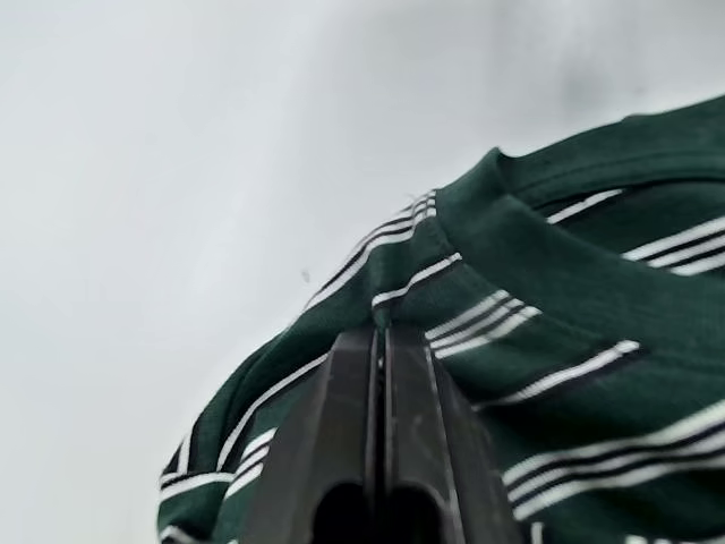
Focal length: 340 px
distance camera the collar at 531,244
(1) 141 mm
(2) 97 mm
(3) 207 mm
2
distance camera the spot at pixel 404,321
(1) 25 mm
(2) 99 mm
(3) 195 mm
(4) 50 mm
2
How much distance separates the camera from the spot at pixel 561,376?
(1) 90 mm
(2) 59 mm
1
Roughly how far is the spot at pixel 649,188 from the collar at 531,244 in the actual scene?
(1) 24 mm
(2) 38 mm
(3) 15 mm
2
